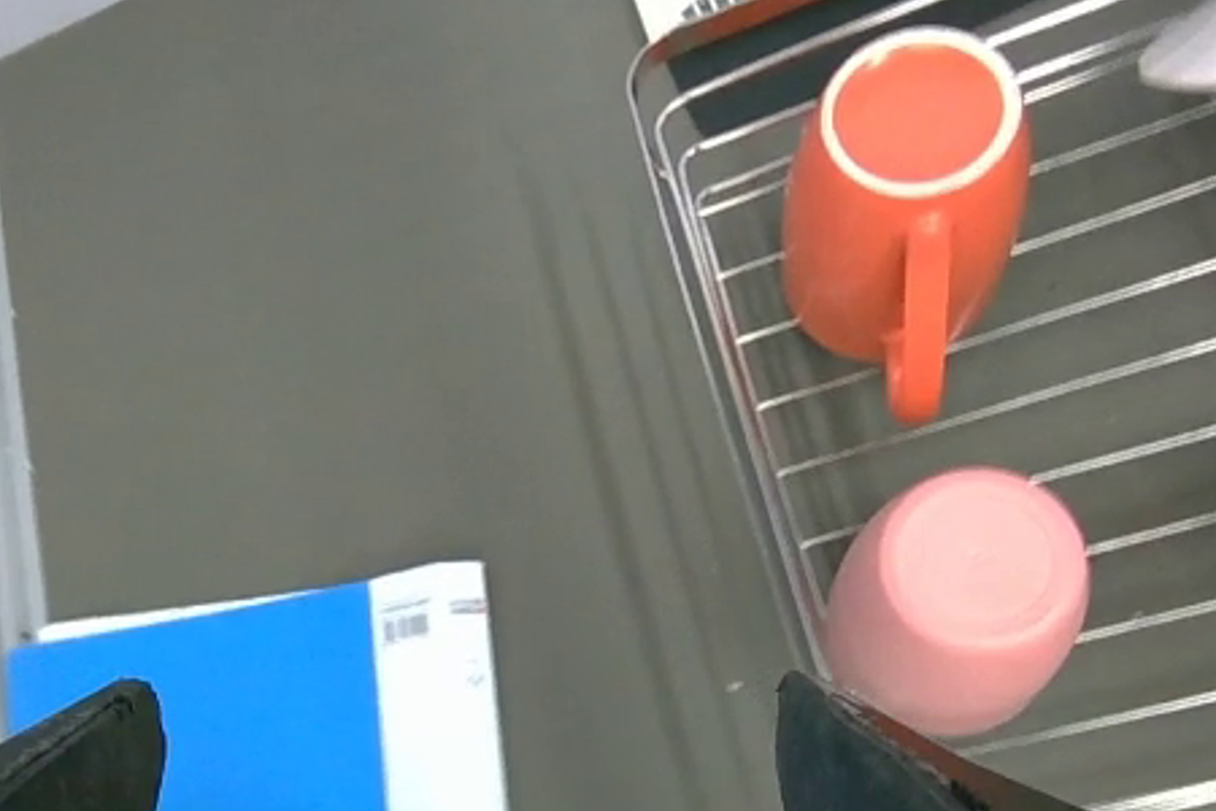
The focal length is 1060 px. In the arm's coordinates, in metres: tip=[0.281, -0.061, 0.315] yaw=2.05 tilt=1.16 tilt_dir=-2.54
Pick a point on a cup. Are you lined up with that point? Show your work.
Cup: pixel (957, 601)
Spot straight below the gripper: (683, 803)
Gap right in the image ≈ 0.091 m
Gap up in the image ≈ 0.045 m
Image right, in the arm's axes = (cos(yaw), sin(yaw)) = (cos(2.05), sin(2.05)) = (-0.461, 0.887)
Image up, in the arm's axes = (-sin(yaw), cos(yaw)) = (-0.887, -0.461)
Move = gap right × image right + gap up × image up = 0.091 × (-0.461, 0.887) + 0.045 × (-0.887, -0.461) = (-0.082, 0.060) m
Target = tip + move = (0.281, -0.061) + (-0.082, 0.060) = (0.199, -0.001) m
Length of the move = √((-0.082)² + 0.060²) = 0.102 m
Lined up (within 0.02 m)? 0.102 ≥ 0.02, so no
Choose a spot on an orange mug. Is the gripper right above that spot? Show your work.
Orange mug: pixel (914, 155)
Spot straight below the gripper: (683, 803)
Gap right in the image ≈ 0.096 m
Gap up in the image ≈ 0.185 m
Image right, in the arm's axes = (cos(yaw), sin(yaw)) = (cos(2.05), sin(2.05)) = (-0.461, 0.887)
Image up, in the arm's axes = (-sin(yaw), cos(yaw)) = (-0.887, -0.461)
Move = gap right × image right + gap up × image up = 0.096 × (-0.461, 0.887) + 0.185 × (-0.887, -0.461) = (-0.208, 0.000) m
Target = tip + move = (0.281, -0.061) + (-0.208, 0.000) = (0.073, -0.061) m
Length of the move = √((-0.208)² + 0.000²) = 0.208 m
Lined up (within 0.02 m)? 0.208 ≥ 0.02, so no
